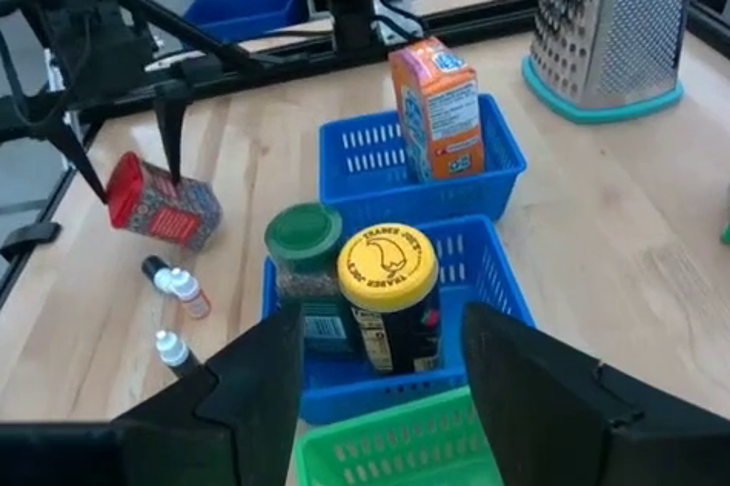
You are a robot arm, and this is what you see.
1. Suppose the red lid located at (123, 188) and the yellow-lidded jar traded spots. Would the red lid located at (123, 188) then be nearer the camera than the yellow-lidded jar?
yes
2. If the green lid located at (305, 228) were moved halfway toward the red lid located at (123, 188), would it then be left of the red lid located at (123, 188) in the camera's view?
no
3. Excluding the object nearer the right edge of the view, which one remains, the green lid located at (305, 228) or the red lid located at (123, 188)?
the red lid
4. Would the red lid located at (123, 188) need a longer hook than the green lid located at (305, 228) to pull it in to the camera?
yes
